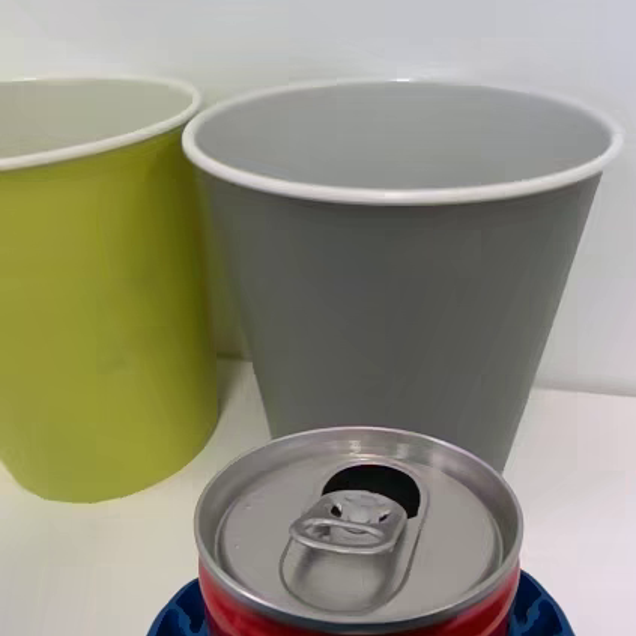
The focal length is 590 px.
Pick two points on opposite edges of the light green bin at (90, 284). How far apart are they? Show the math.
Real span ≈ 27.7 cm
Edge pixels: (109, 80), (109, 498)
Span in pixels = 498 - 80 = 418 px
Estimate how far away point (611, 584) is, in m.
0.342
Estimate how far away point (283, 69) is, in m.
0.373
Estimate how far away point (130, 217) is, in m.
0.293
